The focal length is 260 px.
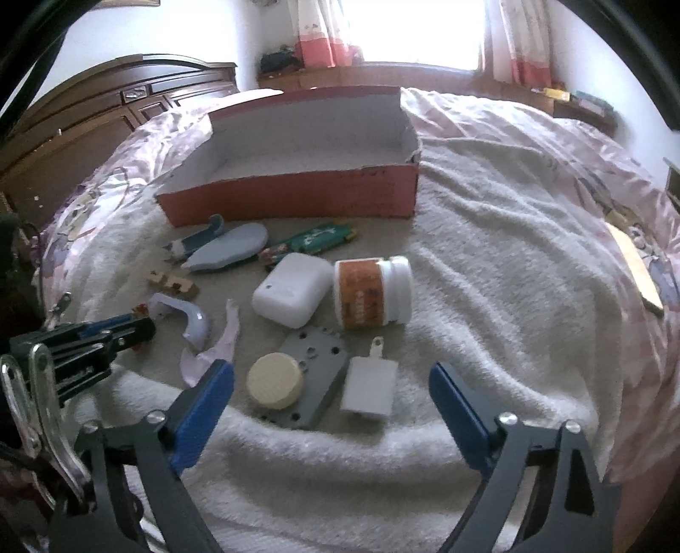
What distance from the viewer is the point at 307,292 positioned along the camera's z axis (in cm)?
16.0

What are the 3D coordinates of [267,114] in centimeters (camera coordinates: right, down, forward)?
(-8.4, -24.2, 29.0)

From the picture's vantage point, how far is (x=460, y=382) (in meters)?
0.084

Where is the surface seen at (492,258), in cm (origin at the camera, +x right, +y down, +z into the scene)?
(13.1, -2.6, 17.8)

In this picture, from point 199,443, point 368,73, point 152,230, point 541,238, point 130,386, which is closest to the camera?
point 199,443

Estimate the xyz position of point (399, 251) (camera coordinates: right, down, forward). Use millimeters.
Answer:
(55, -31, 195)

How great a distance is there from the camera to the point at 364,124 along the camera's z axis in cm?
28.8

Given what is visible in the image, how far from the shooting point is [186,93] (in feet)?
3.356

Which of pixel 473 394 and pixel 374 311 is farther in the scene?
pixel 374 311

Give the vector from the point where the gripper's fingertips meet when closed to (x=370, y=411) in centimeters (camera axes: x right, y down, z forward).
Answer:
(1.8, 2.0, -1.7)

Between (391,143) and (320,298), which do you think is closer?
(320,298)

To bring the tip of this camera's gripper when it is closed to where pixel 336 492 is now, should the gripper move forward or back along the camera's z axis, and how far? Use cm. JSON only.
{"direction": "back", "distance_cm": 2.9}

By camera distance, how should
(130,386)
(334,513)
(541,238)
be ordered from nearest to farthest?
(334,513), (130,386), (541,238)

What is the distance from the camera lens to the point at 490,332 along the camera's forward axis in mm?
145

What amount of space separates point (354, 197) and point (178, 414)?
7.75 inches

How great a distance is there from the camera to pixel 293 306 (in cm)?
15.4

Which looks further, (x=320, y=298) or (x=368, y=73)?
(x=368, y=73)

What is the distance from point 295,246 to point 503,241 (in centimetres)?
17.7

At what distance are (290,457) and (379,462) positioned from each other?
41 millimetres

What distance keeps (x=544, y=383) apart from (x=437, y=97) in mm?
614

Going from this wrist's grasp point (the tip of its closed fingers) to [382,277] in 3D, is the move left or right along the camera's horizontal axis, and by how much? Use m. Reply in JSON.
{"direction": "right", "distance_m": 0.027}

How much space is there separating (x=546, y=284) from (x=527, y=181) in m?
0.192

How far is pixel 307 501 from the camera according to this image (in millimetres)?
98

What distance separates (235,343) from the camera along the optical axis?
166 mm

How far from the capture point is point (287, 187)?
20.7 cm

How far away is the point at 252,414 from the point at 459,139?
409 mm

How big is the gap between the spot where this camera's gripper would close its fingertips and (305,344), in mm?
31
